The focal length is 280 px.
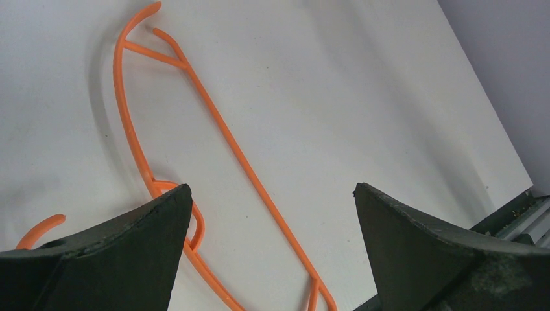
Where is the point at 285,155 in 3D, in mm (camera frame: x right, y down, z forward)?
(10, -2, 304)

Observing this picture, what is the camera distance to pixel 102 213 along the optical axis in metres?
0.21

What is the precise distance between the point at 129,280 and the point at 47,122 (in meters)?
0.19

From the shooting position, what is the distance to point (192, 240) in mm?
218

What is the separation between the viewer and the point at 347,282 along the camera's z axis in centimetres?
28.8

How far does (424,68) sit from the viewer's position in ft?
1.71

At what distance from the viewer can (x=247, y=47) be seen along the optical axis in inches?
13.00

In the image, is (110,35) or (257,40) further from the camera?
(257,40)

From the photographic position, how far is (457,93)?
0.55 meters

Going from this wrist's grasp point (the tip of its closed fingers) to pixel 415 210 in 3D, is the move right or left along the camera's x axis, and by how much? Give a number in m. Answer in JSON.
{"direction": "right", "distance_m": 0.053}

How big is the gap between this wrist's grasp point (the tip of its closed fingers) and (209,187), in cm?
11.9

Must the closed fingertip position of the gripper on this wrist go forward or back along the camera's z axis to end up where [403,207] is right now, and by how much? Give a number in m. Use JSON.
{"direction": "back", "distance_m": 0.043}

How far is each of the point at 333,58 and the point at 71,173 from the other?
1.123 ft

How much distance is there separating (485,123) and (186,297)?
64.0 cm

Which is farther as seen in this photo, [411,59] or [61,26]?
[411,59]

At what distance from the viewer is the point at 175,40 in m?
0.29

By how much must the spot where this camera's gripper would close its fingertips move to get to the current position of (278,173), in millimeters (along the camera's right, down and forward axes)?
(4, 0, 143)

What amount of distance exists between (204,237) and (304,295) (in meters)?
0.11

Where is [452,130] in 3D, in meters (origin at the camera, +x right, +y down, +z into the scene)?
(0.314, -0.046, 0.494)

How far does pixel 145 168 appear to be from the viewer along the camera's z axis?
0.709ft

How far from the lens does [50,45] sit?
22.8 centimetres

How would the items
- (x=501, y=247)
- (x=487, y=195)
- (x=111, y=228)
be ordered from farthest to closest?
(x=487, y=195) → (x=111, y=228) → (x=501, y=247)

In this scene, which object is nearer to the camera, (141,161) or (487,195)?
(141,161)

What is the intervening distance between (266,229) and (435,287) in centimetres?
19.9

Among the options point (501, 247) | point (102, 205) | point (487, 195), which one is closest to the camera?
point (501, 247)

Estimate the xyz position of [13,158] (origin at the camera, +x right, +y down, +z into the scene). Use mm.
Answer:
(-183, 1, 193)

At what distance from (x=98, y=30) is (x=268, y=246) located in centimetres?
25.3
